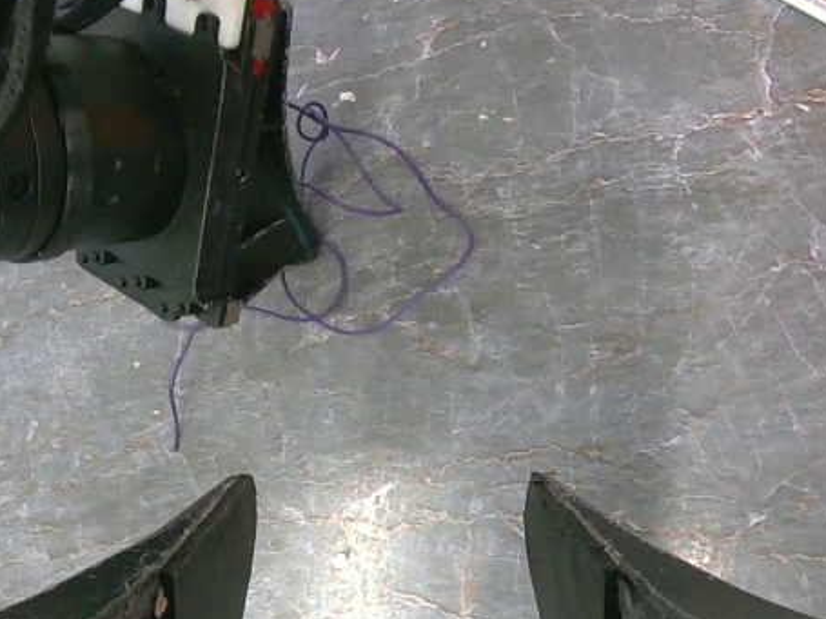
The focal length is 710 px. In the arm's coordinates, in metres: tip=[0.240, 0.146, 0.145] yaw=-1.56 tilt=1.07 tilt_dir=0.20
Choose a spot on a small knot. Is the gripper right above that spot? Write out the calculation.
Small knot: at (314, 109)
Where the gripper would land: (500, 507)
Error right in the picture ≈ -0.076 m
Error up in the picture ≈ 0.179 m
Picture right, in the arm's axes = (cos(yaw), sin(yaw)) = (cos(-1.56), sin(-1.56)) = (0.011, -1.000)
Picture up, in the arm's axes = (-sin(yaw), cos(yaw)) = (1.000, 0.011)
Move = error right × picture right + error up × picture up = -0.076 × (0.011, -1.000) + 0.179 × (1.000, 0.011) = (0.178, 0.078) m
New position = tip + move = (0.240, 0.146) + (0.178, 0.078) = (0.418, 0.224) m
Distance to move = √(0.178² + 0.078²) = 0.194 m
Lined up (within 0.02 m)? 0.194 ≥ 0.02, so no
